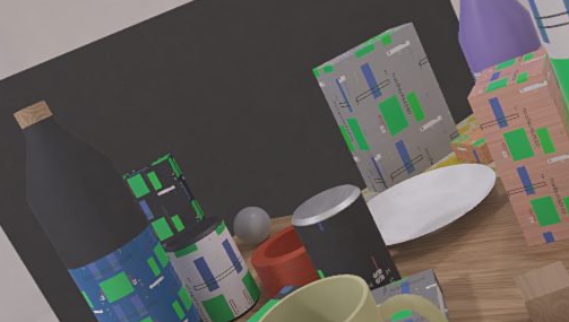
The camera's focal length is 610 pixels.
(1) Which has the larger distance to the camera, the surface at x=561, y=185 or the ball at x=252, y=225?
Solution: The ball at x=252, y=225.
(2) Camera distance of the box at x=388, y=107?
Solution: 34.0 inches.
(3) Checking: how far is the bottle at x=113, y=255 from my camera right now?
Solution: 23.6 inches.
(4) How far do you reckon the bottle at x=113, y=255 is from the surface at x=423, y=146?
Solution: 18.9 inches.
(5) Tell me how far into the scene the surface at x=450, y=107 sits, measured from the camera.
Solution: 57.8 inches.
